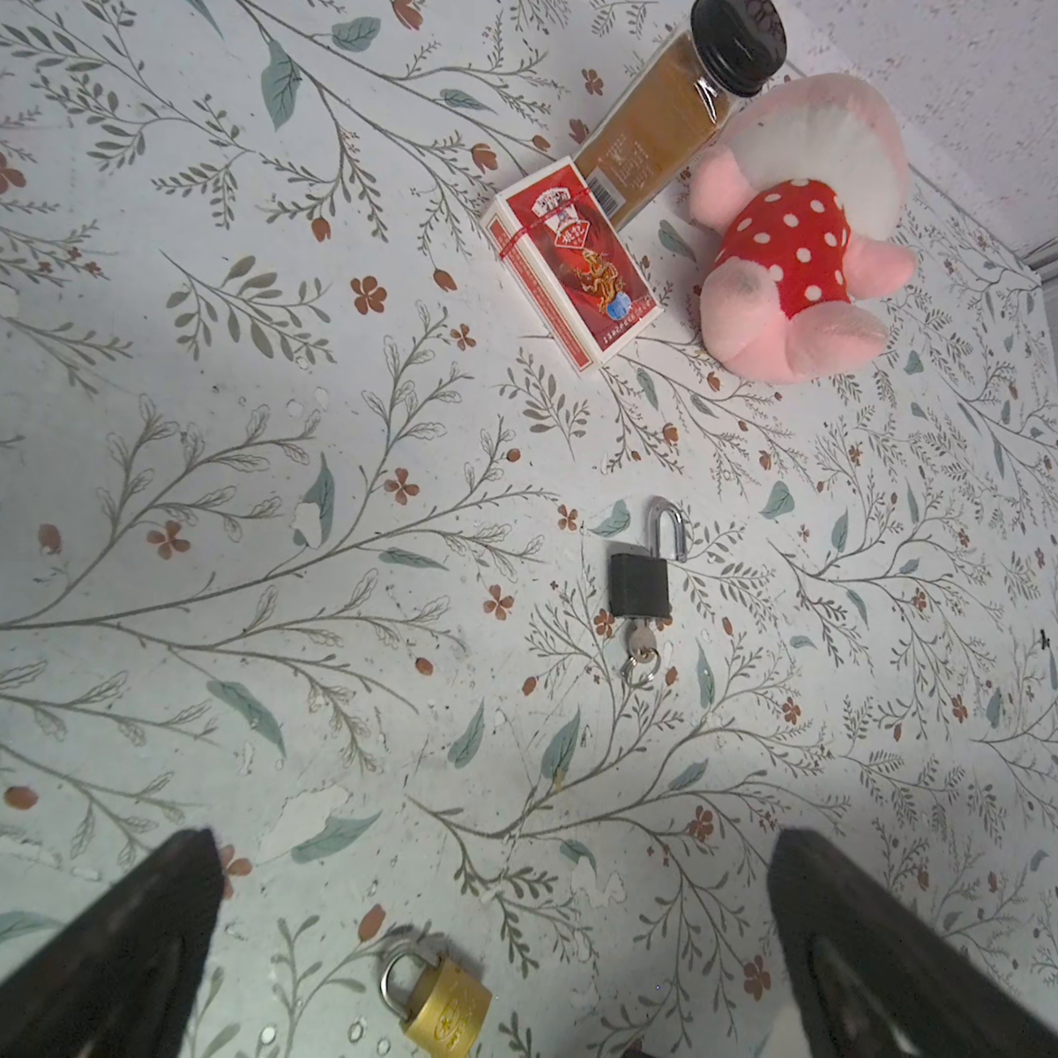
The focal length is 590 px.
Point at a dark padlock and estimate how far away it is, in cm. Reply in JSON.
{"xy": [637, 570], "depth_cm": 28.3}
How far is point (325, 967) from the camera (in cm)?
20.0
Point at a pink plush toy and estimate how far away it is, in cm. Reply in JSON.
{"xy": [801, 182], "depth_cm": 33.0}
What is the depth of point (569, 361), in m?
0.301
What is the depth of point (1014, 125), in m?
0.556
